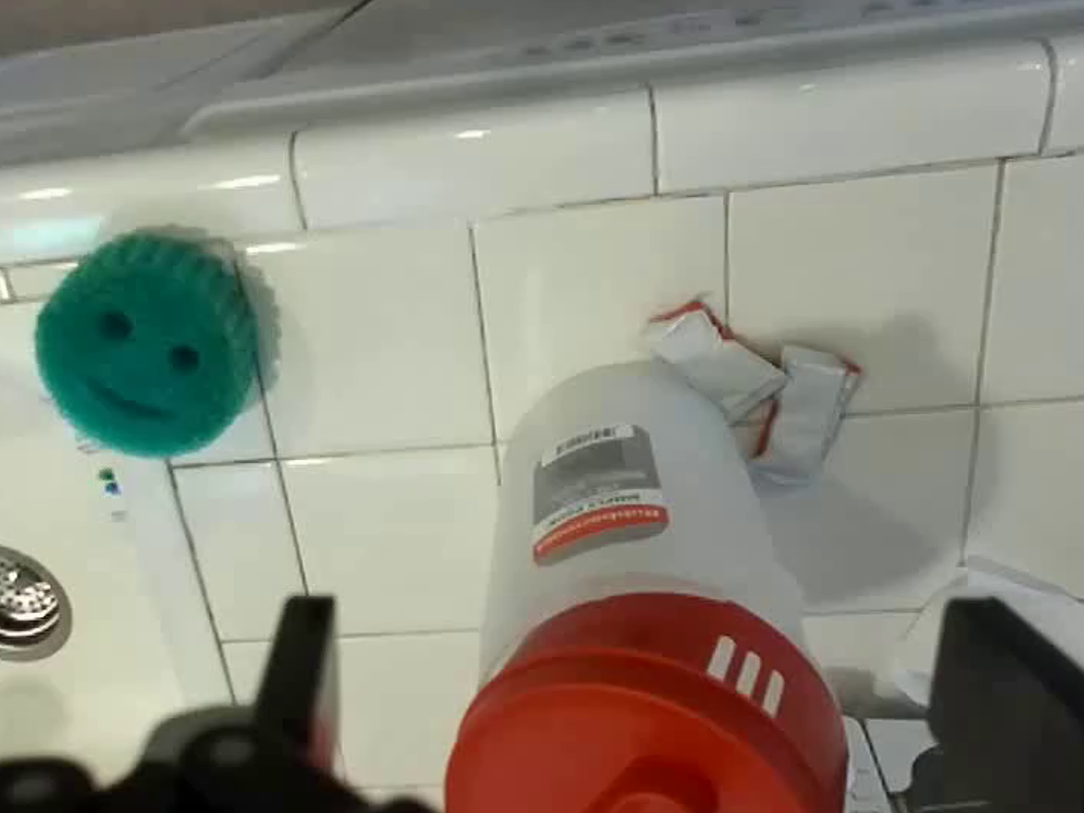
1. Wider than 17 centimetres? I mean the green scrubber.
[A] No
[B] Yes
[A] No
